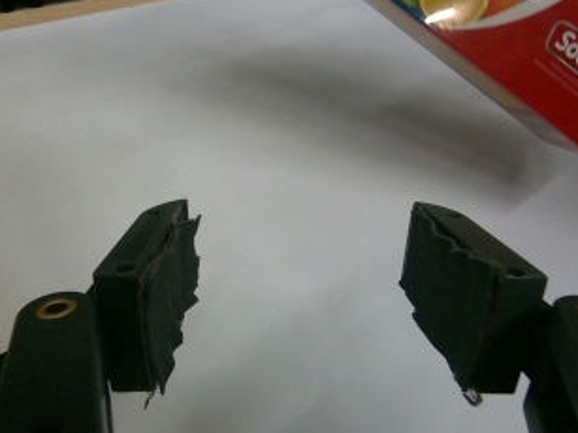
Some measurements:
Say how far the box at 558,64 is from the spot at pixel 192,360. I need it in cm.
21.2 centimeters
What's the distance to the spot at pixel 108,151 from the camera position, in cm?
24.5 centimeters
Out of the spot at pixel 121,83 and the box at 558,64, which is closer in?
the box at 558,64
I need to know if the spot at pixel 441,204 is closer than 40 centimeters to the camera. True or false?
true
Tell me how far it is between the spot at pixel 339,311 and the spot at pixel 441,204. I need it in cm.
10.1 centimeters
